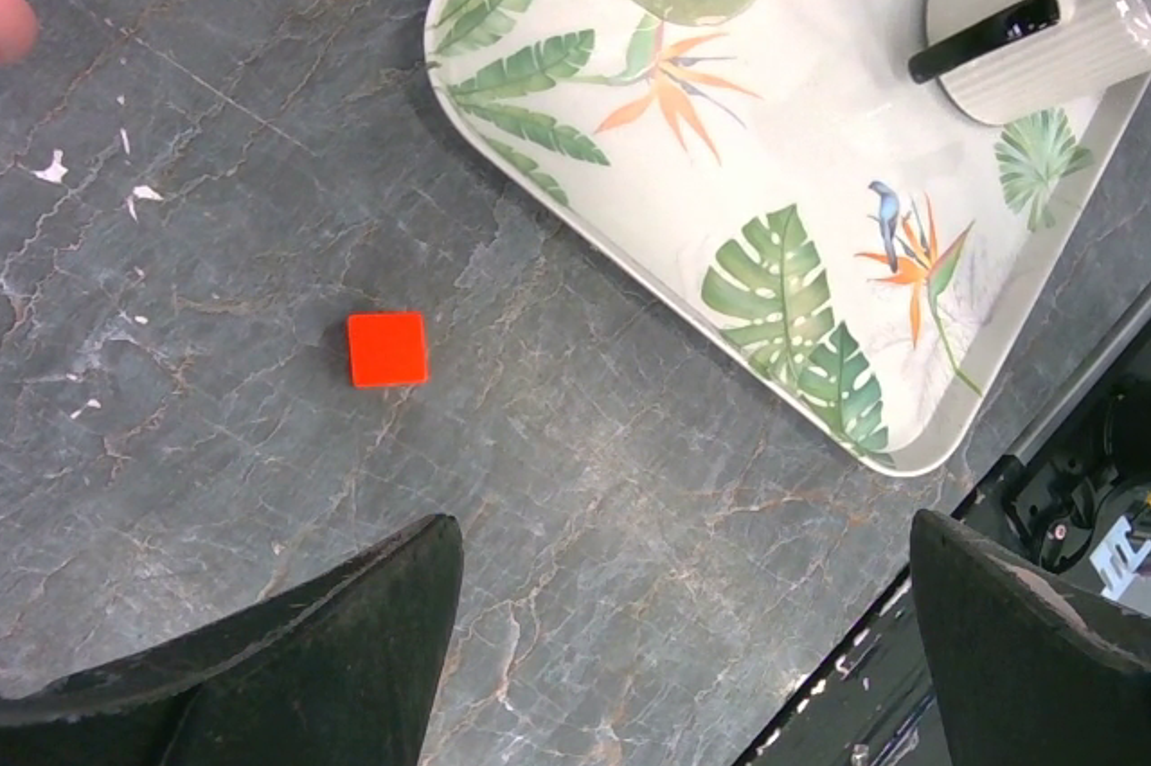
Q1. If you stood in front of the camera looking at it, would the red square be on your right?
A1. yes

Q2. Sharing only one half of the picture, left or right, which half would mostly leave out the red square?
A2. right

